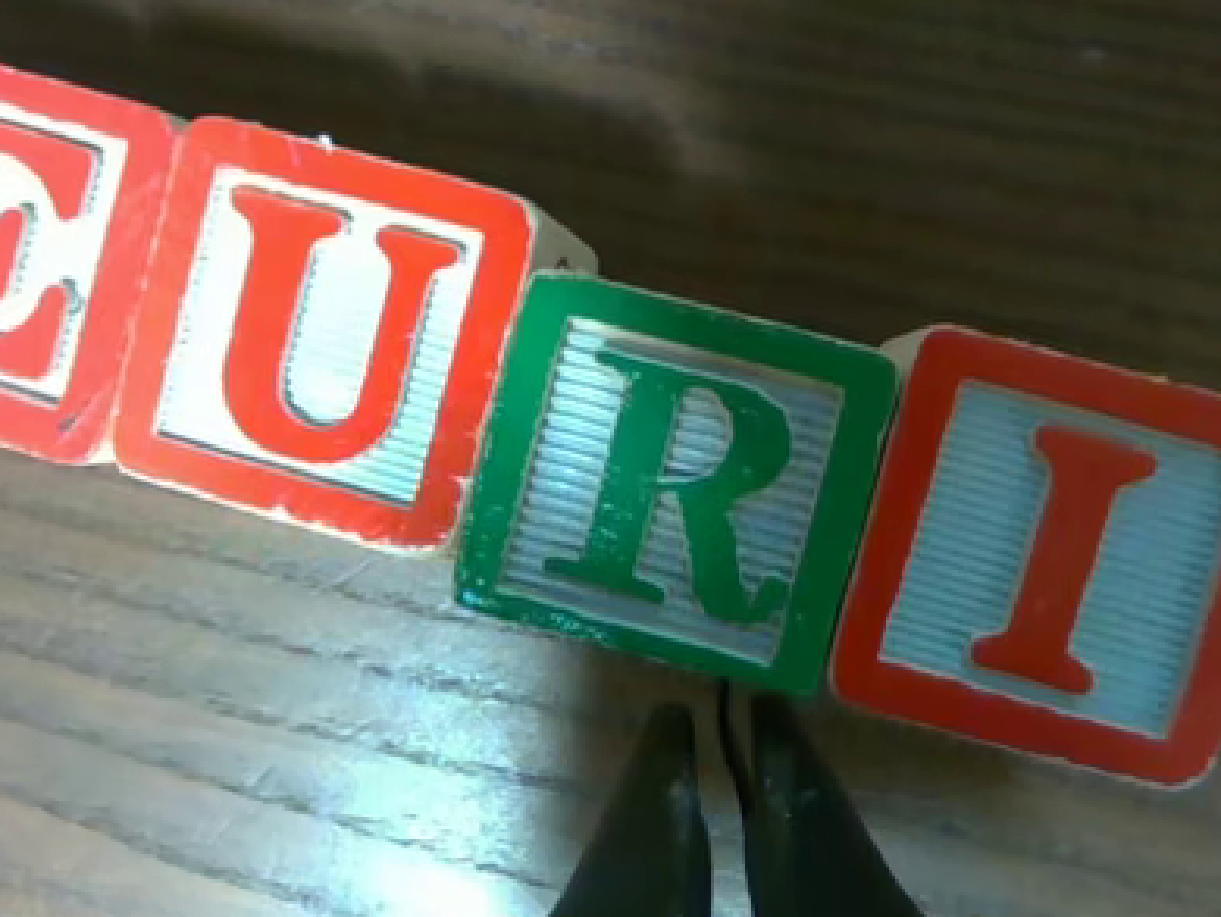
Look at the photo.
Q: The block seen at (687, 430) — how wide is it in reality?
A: 2.9 cm
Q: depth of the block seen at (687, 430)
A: 7.8 cm
